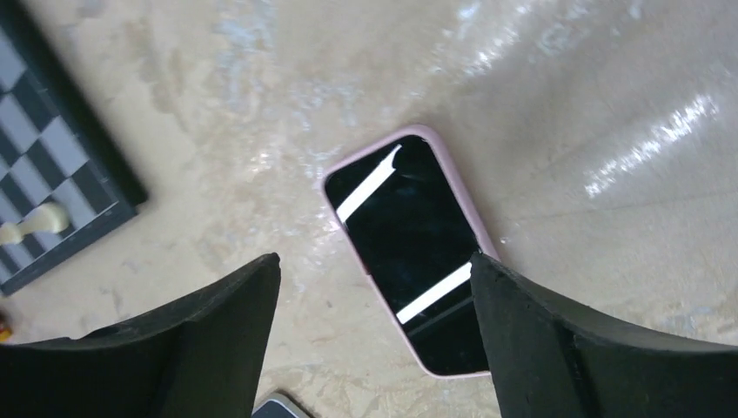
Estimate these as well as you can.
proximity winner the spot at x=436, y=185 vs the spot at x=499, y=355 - the spot at x=499, y=355
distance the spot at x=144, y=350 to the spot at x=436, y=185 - 14.8 cm
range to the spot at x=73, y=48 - 26.3 cm
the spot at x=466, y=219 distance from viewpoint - 19.0 cm
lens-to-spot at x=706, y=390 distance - 4.6 cm
